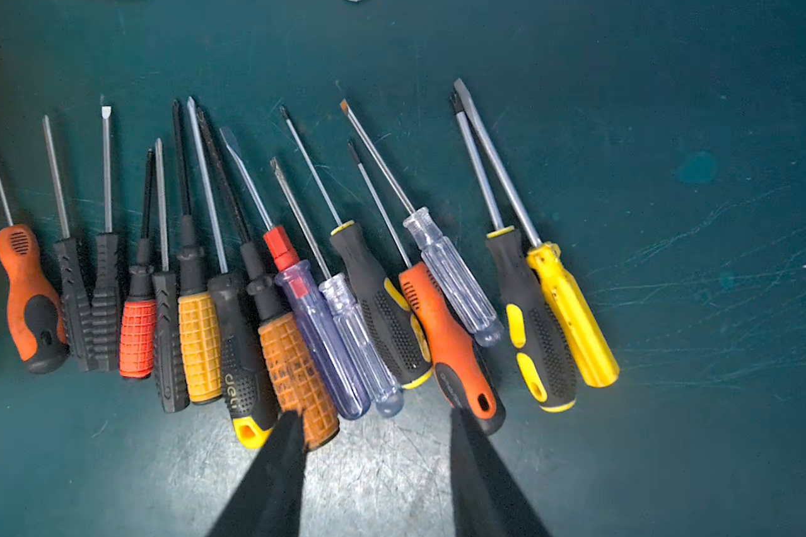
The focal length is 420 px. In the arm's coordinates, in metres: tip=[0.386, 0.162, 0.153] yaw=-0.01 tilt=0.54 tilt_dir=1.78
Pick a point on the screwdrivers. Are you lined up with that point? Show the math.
Screwdrivers: at (200, 335)
Spot straight below the gripper: (396, 338)
Error right in the image ≈ -0.108 m
Error up in the image ≈ -0.003 m
Image right, in the arm's axes = (cos(yaw), sin(yaw)) = (cos(-0.01), sin(-0.01)) = (1.000, -0.010)
Image up, in the arm's axes = (-sin(yaw), cos(yaw)) = (0.010, 1.000)
Move = error right × image right + error up × image up = -0.108 × (1.000, -0.010) + (-0.003) × (0.010, 1.000) = (-0.108, -0.002) m
New position = tip + move = (0.386, 0.162) + (-0.108, -0.002) = (0.278, 0.160) m
Distance to move = √((-0.108)² + (-0.002)²) = 0.108 m
Lined up (within 0.02 m)? 0.108 ≥ 0.02, so no
